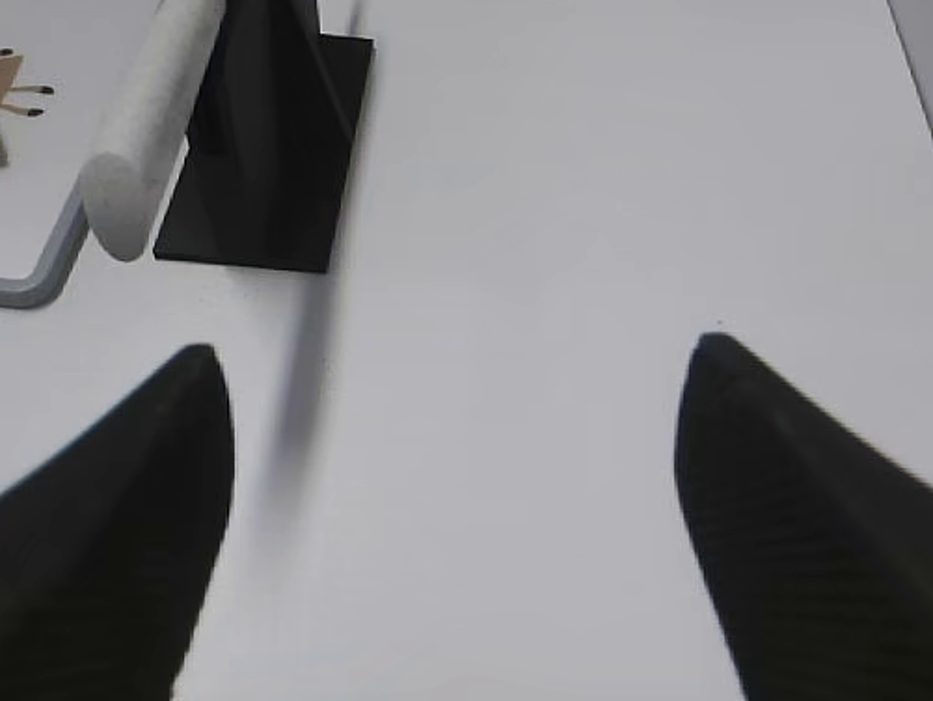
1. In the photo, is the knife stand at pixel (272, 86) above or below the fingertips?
Above.
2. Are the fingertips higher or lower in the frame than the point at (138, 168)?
Lower.
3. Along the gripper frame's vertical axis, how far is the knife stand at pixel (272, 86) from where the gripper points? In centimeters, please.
3.8 centimeters down.
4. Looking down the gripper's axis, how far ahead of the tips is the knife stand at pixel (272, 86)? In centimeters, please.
About 28.7 centimeters.
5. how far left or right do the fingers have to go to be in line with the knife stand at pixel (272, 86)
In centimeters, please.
7.7 centimeters to the left.
